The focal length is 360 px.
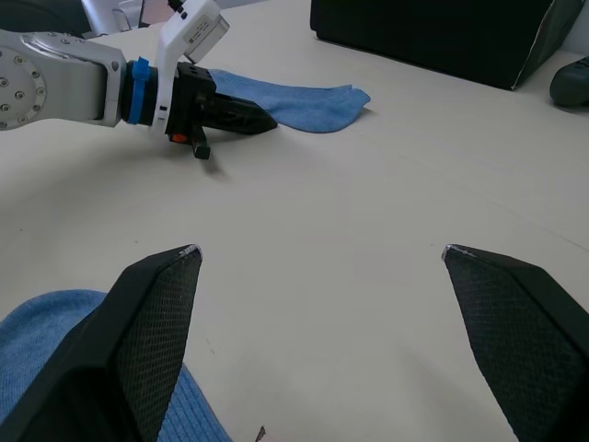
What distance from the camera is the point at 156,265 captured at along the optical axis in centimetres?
7.7

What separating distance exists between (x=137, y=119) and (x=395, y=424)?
0.279m

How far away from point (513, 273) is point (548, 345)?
16mm

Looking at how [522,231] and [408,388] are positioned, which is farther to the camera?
[522,231]

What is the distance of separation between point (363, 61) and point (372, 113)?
0.161 meters

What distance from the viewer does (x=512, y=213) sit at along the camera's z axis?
0.260m

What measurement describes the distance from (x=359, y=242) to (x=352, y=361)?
83 mm

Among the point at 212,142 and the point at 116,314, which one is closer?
the point at 116,314

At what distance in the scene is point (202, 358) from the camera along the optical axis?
178mm

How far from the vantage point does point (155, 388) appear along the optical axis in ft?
0.226

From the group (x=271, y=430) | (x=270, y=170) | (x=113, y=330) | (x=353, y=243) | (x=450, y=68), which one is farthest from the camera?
(x=450, y=68)

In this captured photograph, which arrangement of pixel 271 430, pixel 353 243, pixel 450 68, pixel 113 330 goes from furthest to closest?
pixel 450 68 → pixel 353 243 → pixel 271 430 → pixel 113 330

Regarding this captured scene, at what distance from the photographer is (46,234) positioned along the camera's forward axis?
24.5 cm

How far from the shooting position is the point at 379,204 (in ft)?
0.871

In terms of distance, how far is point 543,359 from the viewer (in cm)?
6.4

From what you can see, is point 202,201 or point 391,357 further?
point 202,201

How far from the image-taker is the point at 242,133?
1.130 ft

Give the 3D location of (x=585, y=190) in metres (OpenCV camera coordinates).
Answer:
(0.234, -0.023, 0.283)

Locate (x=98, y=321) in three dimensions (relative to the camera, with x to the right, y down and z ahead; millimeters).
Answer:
(-33, 18, 61)

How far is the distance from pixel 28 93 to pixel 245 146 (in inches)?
6.44

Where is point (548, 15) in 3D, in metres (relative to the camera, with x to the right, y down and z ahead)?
(0.262, -0.209, 0.363)

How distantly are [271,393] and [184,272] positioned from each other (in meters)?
0.103

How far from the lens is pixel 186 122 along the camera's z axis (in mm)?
304
